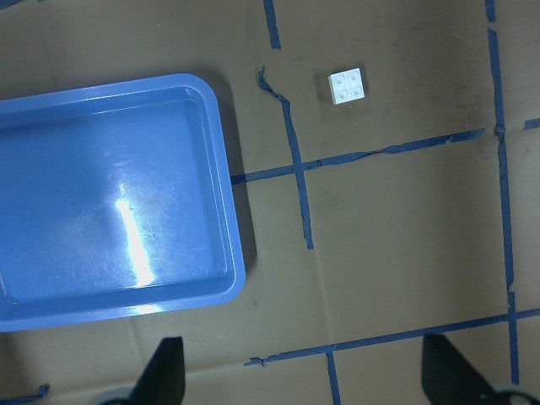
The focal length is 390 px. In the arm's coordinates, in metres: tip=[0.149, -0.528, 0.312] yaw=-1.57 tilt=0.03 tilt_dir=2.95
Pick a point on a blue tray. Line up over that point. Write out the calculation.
Blue tray: at (119, 227)
Spot straight below the gripper: (283, 214)
Gap right in the image ≈ -0.200 m
Gap up in the image ≈ -0.011 m
Image right, in the arm's axes = (cos(yaw), sin(yaw)) = (cos(-1.57), sin(-1.57)) = (0.001, -1.000)
Image up, in the arm's axes = (-sin(yaw), cos(yaw)) = (1.000, 0.001)
Move = gap right · image right + gap up · image up = -0.200 · (0.001, -1.000) + (-0.011) · (1.000, 0.001) = (-0.011, 0.200) m
Goal = tip + move = (0.149, -0.528) + (-0.011, 0.200) = (0.138, -0.328) m
Length of the move = √((-0.011)² + 0.200²) = 0.200 m
Lined up already (within 0.02 m)? 0.200 ≥ 0.02, so no
